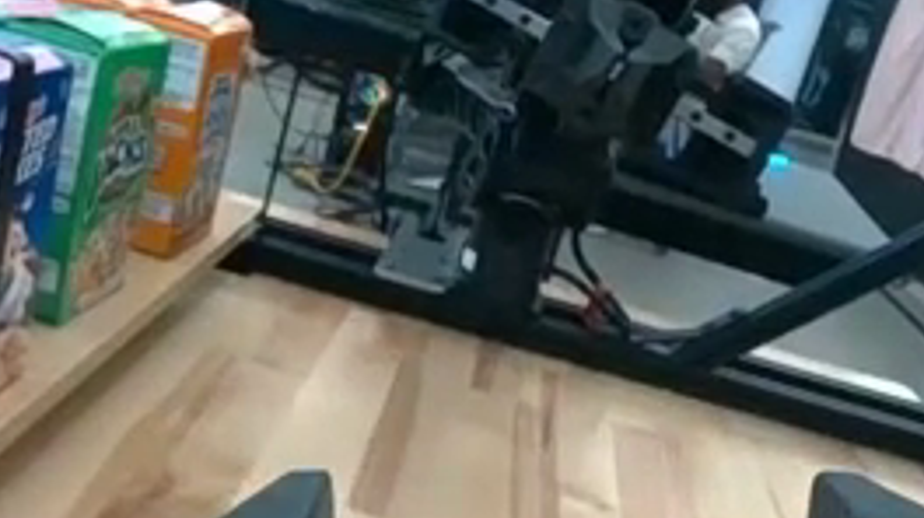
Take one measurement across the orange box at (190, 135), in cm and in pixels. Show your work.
Real size ≈ 13.0 cm
Endpoints: (187, 247), (195, 2)
Size in the image = √((195 - 187)² + (247 - 2)²) = 245 px
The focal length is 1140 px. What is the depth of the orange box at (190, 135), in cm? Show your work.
Depth = focal length × real size / size in the image = 1140 × 13.0 / 245 = 60.5 cm
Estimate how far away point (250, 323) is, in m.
0.668
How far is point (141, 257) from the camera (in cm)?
59.1
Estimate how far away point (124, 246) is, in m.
0.530
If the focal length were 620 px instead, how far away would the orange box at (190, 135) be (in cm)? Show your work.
Depth = focal length × real size / size in the image = 620 × 13.0 / 245 = 32.9 cm
